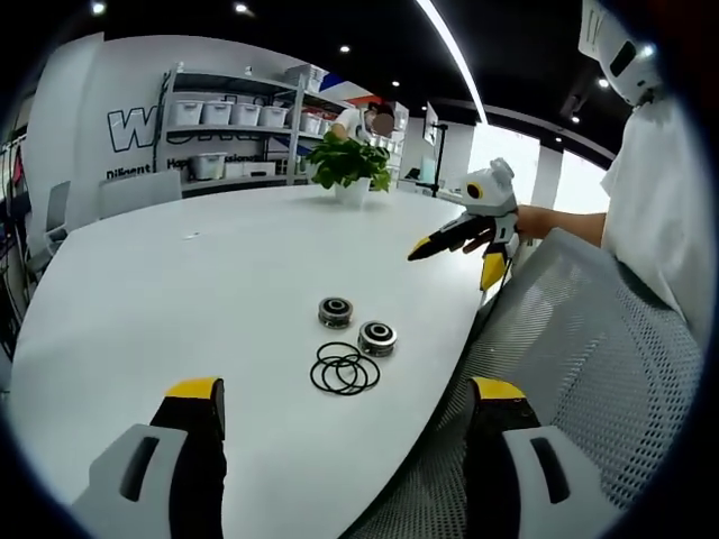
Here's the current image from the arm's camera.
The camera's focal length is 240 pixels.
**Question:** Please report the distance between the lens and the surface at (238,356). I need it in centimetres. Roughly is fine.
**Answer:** Roughly 21 cm from the viewpoint.

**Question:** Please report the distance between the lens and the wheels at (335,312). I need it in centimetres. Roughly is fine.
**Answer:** Roughly 27 cm from the viewpoint.

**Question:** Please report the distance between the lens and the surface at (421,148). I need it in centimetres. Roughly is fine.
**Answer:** Roughly 508 cm from the viewpoint.

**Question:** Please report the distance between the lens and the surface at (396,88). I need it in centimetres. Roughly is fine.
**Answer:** Roughly 390 cm from the viewpoint.

